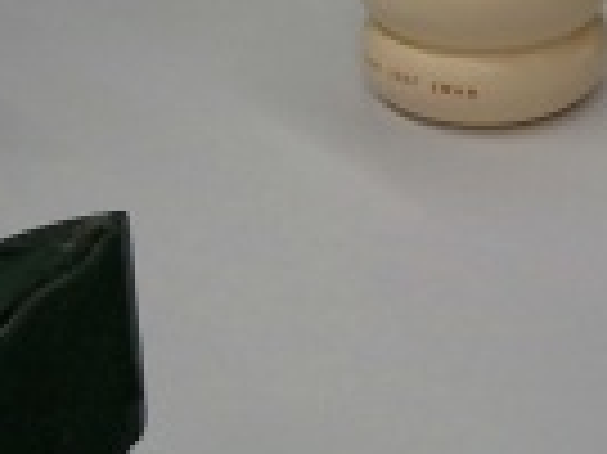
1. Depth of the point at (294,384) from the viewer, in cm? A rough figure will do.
I'd estimate 28 cm.
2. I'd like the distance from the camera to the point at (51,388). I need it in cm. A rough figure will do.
About 7 cm from the camera.
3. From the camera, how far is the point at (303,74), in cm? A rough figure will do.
Somewhere near 43 cm.
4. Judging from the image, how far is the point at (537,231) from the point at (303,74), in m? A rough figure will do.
I get 0.15 m.
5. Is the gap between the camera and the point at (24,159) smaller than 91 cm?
yes
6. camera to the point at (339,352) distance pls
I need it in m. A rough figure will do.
0.28 m from the camera.
